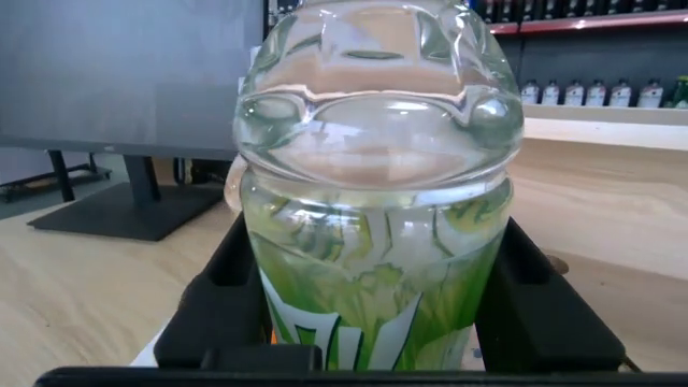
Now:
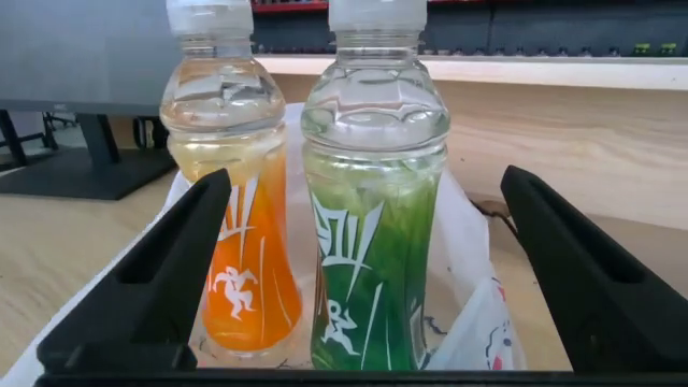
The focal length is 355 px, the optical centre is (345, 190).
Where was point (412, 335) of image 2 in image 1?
out of view
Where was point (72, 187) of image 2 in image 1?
[115, 226]
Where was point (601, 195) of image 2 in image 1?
[666, 253]
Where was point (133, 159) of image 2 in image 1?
[172, 197]
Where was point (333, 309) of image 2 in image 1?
out of view
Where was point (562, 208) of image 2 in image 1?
on the gripper
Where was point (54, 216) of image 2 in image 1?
[98, 257]
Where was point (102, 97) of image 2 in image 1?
[148, 139]
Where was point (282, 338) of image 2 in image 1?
out of view
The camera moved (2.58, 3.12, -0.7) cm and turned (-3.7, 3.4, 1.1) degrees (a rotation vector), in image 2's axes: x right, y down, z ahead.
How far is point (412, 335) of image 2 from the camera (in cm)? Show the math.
In image 1: out of view, so can't triangulate
Depth by eye ≈ 19.5 cm
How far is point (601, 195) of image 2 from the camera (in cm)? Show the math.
In image 1: (666, 253)
Lens distortion: small
With the camera's turn undone = (666, 253) rotated by (3.7, -3.4, -1.1) degrees = (628, 221)
Parallax in x = 628 − 601 = 27 px
Pixels from centre = 628 − 345 = 283 px
Depth = (focal length × move right − pixels from centre × move ahead) / parallax = (355 × 2.58 − 283 × (-0.7)) / 27 = (915.9 − (-198.1)) / 27 = 1114 / 27 = 41.3 cm
